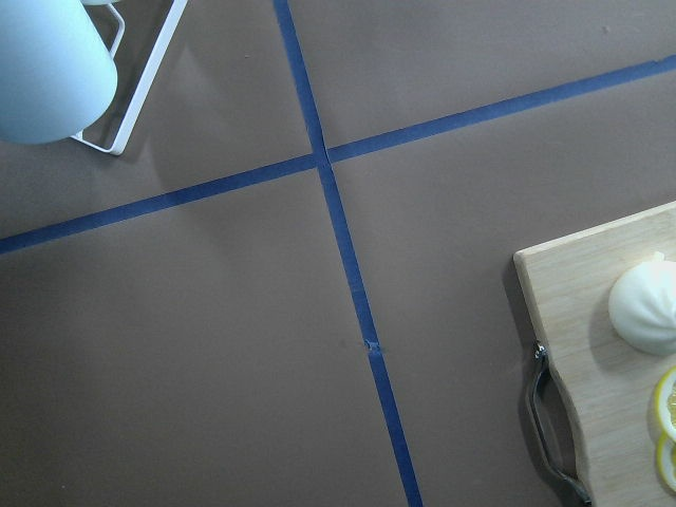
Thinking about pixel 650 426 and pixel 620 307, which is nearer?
pixel 620 307

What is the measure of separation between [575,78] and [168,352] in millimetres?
327

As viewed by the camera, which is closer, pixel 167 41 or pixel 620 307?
pixel 620 307

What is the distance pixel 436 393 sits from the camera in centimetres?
33.5

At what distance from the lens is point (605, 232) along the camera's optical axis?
1.042ft

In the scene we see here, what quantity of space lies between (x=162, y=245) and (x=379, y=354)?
164mm

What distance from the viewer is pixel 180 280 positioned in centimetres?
33.2

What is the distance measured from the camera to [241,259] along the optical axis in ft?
1.086

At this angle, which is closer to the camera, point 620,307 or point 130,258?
point 620,307

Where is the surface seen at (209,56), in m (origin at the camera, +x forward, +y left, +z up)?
(0.325, 0.085, 0.132)

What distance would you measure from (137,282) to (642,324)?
0.320 metres

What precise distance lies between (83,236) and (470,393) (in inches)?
11.12

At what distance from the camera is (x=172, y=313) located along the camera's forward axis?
0.333 m

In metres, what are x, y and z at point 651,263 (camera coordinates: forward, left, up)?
(0.302, -0.193, -0.004)

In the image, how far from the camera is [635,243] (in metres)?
0.318

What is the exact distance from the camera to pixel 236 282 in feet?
1.089

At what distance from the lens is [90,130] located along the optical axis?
1.074ft

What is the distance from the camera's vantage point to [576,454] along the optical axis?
336 mm

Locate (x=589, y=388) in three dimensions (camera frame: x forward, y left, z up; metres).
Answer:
(0.323, -0.166, -0.087)

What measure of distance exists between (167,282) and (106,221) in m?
0.058

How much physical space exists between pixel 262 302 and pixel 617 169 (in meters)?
0.253
